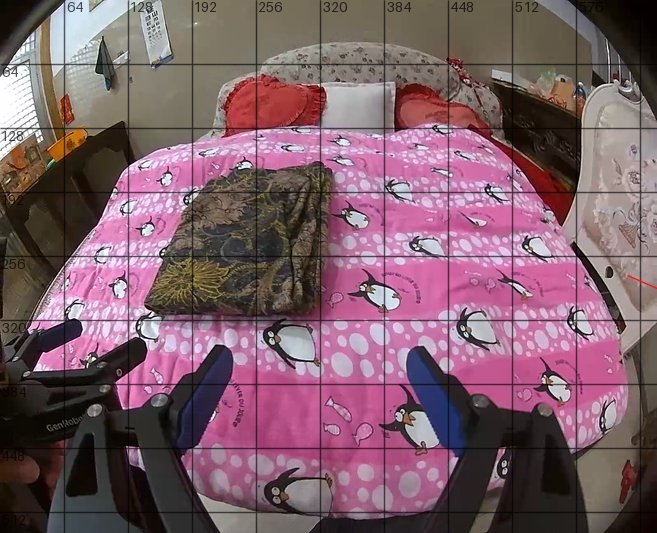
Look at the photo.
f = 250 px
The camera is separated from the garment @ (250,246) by 0.271 m.
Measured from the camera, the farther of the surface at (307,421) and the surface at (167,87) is the surface at (167,87).
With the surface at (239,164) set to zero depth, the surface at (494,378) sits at -0.264 m.
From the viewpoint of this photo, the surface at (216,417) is 0.172 m away.
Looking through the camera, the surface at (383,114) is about 0.775 m away.
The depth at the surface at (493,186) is 0.358 m.
